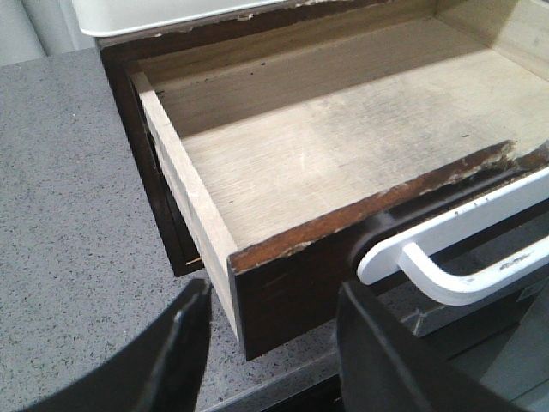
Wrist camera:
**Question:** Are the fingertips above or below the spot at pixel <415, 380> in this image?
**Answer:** Above.

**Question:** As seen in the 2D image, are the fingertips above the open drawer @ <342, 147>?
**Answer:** No.

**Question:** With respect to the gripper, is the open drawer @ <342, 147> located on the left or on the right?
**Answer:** Right.

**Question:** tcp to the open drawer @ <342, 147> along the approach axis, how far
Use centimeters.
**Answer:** Approx. 20.6 centimeters.

